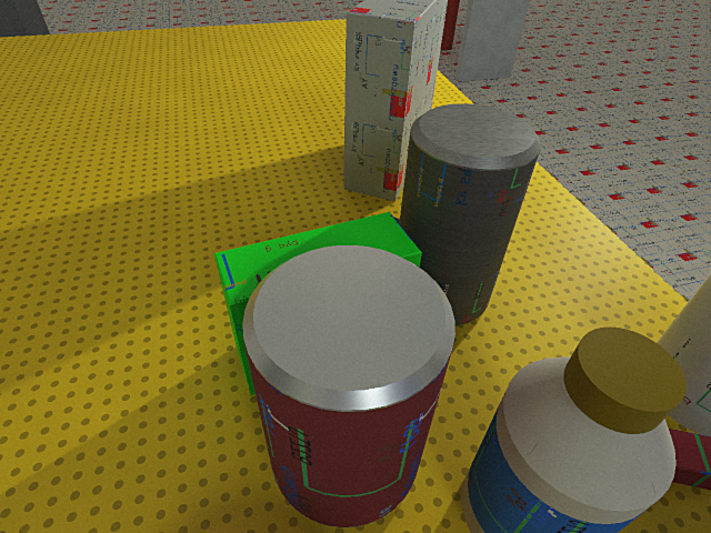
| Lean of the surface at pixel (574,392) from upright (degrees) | 2 |
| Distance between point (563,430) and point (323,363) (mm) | 78 |
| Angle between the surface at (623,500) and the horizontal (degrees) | 56 |
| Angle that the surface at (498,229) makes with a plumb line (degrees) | 0 |
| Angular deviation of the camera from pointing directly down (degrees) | 47 |
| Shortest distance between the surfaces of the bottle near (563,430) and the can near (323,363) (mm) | 23 |
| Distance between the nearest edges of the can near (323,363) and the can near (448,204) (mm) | 59 |
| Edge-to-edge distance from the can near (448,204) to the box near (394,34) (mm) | 76 |
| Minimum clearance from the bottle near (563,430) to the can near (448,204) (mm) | 79 |
